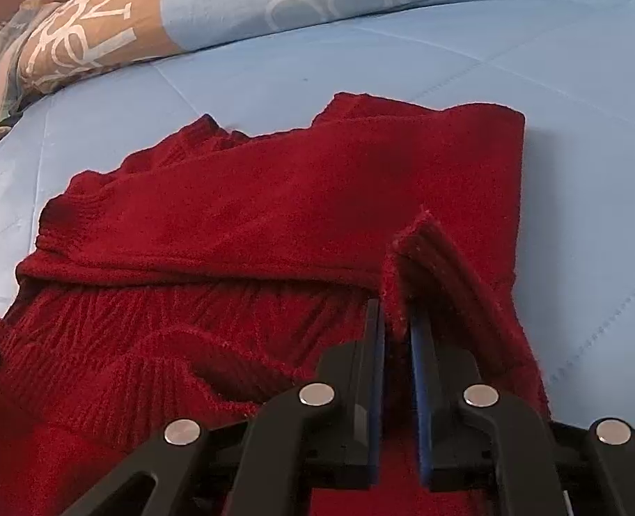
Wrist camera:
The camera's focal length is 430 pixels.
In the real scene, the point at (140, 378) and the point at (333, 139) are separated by 19 centimeters, point to point.
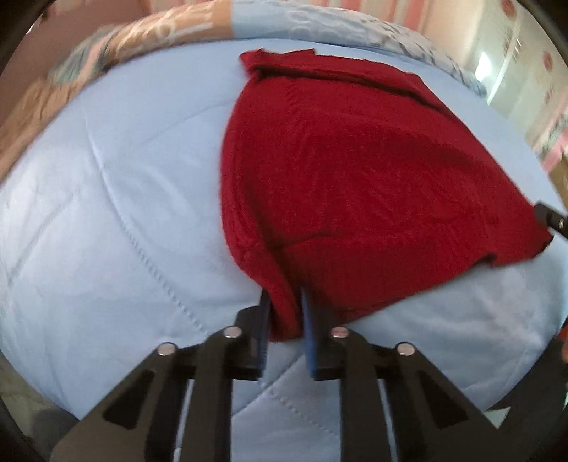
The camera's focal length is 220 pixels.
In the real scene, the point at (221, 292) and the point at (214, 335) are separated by 6 centimeters, point to point.
